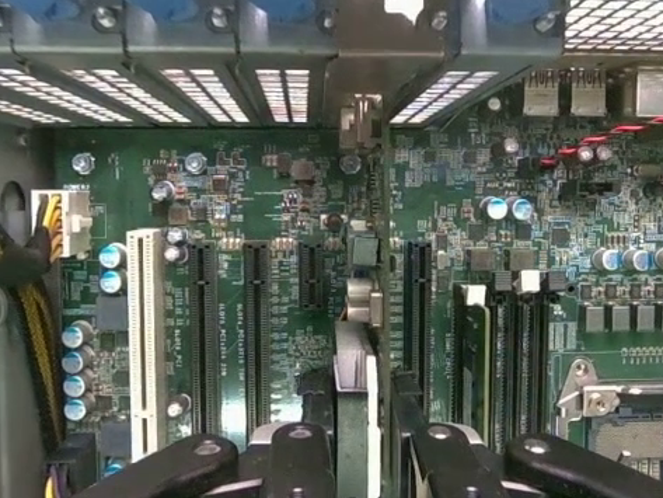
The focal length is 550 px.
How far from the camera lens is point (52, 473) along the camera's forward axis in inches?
7.63

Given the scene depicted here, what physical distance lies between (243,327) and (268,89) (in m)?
0.106

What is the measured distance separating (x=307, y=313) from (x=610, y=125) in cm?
13.7

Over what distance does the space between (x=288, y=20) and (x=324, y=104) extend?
0.061m

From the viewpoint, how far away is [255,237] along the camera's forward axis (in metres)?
0.212

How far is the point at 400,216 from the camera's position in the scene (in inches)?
8.40

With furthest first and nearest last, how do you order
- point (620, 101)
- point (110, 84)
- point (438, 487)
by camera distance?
1. point (620, 101)
2. point (110, 84)
3. point (438, 487)

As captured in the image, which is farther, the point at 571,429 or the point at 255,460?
the point at 571,429

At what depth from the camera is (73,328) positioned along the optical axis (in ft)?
0.674

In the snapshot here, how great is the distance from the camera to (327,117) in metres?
0.184

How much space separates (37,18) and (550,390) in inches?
8.34

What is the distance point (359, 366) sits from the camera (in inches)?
5.70

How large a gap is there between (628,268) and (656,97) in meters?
0.068

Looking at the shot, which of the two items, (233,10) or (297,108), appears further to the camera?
(297,108)

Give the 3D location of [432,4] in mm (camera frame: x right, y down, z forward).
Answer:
(19, -46, 101)

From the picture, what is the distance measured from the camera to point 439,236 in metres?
0.214

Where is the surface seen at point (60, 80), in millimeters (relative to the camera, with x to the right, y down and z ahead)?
(-61, -38, 122)

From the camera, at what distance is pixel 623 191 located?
0.216m

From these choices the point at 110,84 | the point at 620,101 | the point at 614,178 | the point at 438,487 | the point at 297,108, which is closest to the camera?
the point at 438,487

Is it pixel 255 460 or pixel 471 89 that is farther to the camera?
pixel 471 89

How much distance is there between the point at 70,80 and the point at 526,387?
0.191m

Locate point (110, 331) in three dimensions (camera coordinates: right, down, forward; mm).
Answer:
(-84, 31, 212)

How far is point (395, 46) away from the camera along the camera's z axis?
0.103 metres
